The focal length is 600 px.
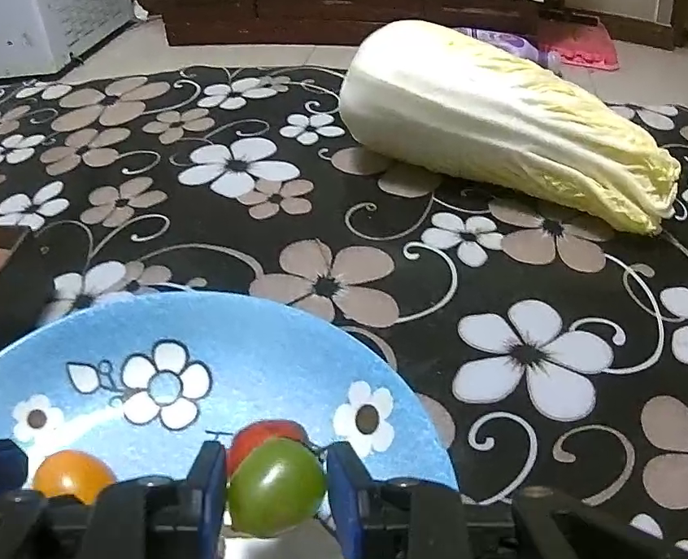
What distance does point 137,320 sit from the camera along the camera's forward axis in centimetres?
24.2

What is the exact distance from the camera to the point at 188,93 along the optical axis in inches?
18.81

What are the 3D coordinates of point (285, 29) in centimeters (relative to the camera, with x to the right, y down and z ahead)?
(-16.1, -75.9, 172.2)

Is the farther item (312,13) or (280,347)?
(312,13)

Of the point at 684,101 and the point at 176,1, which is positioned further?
the point at 176,1

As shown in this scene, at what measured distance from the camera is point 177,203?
1.150 ft

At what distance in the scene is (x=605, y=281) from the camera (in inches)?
11.50

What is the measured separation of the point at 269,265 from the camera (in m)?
0.31

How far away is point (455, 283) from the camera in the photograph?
0.969 feet

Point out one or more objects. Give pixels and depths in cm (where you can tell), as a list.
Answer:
- cabbage (507, 126): 31.1 cm
- blue plate (263, 329): 23.6 cm
- green fruit (275, 486): 12.9 cm
- orange fruit (72, 476): 18.1 cm
- red fruit (267, 434)
- black-walled tray (19, 287): 26.6 cm

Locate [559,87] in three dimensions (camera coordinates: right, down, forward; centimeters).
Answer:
(12.1, -10.7, 31.1)

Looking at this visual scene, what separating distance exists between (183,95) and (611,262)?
0.35m

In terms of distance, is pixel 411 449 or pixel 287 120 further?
pixel 287 120

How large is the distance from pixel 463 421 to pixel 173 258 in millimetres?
173

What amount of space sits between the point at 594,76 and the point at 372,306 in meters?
1.59

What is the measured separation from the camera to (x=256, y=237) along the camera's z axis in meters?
0.33

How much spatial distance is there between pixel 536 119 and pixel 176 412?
0.762 feet

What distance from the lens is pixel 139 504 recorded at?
0.08 m
